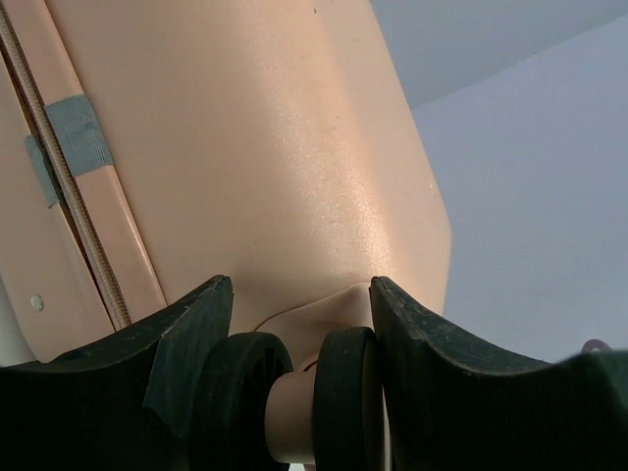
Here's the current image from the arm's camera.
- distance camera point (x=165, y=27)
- 15.3 cm
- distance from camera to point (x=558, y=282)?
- 71.0 cm
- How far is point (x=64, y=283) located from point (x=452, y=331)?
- 18.4 cm
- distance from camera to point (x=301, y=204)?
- 15.6 cm
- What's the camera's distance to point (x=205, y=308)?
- 11.3 cm
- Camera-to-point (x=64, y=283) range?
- 18.7 cm
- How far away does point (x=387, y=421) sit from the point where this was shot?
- 11.8 cm
